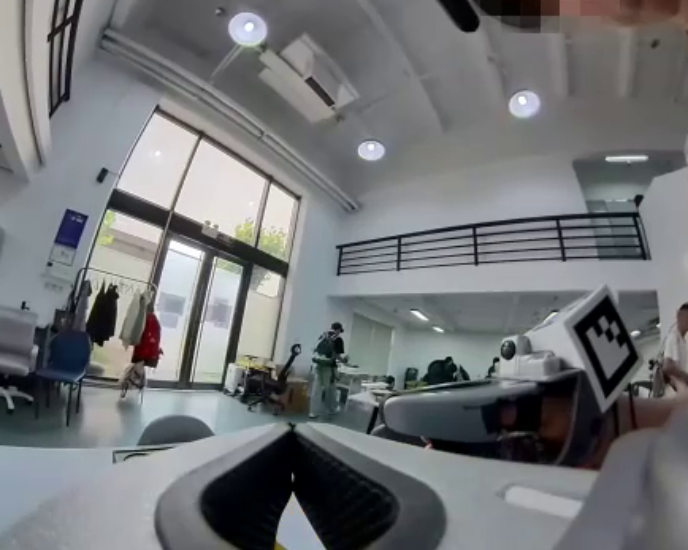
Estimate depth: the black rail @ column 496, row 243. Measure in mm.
It's about 4286mm away.
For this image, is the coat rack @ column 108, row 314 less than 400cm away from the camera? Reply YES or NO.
YES
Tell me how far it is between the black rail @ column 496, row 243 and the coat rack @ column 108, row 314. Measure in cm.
Estimated: 617.6cm.
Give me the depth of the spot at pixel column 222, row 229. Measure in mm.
3949mm or so.
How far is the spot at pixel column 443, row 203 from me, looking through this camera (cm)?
I'd say 510.9cm.
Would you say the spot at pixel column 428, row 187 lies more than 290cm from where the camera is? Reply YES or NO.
YES
